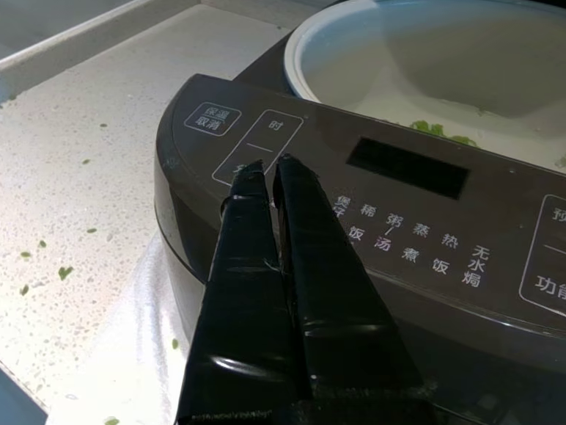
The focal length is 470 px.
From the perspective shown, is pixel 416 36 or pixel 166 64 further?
pixel 166 64

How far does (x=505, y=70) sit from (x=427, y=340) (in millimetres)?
326

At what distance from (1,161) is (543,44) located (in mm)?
506

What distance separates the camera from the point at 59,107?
1.776ft

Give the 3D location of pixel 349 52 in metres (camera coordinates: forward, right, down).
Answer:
(0.371, 0.052, -0.125)

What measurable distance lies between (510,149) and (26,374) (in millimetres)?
409

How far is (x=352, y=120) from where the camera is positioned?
197mm

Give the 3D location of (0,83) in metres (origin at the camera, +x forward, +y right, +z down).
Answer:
(0.533, -0.339, -0.155)

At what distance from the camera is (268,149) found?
18.9 centimetres

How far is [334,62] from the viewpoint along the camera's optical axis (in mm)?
362

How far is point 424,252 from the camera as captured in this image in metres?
0.152

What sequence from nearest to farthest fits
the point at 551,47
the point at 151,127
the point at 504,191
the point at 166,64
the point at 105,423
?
1. the point at 504,191
2. the point at 105,423
3. the point at 551,47
4. the point at 151,127
5. the point at 166,64

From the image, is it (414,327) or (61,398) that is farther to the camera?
(61,398)

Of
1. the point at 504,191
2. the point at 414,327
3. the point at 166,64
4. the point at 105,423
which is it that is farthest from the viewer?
the point at 166,64

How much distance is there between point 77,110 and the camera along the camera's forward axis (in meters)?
0.541

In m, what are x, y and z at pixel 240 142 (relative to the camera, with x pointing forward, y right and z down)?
(0.193, -0.017, -0.029)

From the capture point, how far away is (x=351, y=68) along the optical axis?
14.99 inches

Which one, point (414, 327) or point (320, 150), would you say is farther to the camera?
point (320, 150)

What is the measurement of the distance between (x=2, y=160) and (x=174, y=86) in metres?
0.223

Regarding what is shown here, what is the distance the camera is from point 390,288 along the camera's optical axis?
0.477 feet

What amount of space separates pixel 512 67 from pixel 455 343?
32.3 cm

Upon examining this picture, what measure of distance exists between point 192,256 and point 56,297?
22.9cm

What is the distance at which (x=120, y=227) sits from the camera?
0.413 metres
